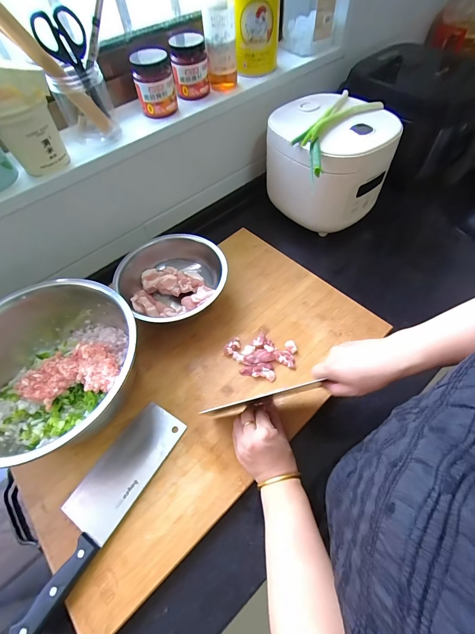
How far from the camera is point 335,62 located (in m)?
0.670

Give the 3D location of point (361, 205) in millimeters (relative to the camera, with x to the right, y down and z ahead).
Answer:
(253, -229, 609)

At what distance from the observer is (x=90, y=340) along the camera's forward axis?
0.502 meters

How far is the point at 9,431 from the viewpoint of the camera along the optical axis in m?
0.440

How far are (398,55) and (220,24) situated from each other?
42.4 cm

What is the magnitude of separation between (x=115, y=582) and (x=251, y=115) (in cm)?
79.7

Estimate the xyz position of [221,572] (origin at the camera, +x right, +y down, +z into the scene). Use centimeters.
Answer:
(-1.9, 31.4, 36.5)

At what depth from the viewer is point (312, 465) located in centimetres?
57.9

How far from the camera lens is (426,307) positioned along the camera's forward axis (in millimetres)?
1039

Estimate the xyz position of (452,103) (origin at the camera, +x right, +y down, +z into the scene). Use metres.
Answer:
(0.407, -0.406, 0.564)

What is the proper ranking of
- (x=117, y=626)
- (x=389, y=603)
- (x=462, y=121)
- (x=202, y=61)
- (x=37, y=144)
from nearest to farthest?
(x=389, y=603) → (x=117, y=626) → (x=37, y=144) → (x=202, y=61) → (x=462, y=121)

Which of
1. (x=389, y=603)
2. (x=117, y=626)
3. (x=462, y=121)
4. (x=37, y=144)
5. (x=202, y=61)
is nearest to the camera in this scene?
(x=389, y=603)

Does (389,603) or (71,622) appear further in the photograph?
(71,622)

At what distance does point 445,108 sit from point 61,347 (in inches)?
33.16

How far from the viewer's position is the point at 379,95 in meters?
0.576

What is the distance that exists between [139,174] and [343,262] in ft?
2.231

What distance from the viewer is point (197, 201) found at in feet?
2.482

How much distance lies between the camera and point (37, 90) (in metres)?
0.403

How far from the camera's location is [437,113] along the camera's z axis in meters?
0.578

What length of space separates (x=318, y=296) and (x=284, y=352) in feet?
0.464

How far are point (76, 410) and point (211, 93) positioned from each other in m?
0.630

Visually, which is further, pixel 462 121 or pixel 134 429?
pixel 462 121

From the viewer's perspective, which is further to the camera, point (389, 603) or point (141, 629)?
point (141, 629)
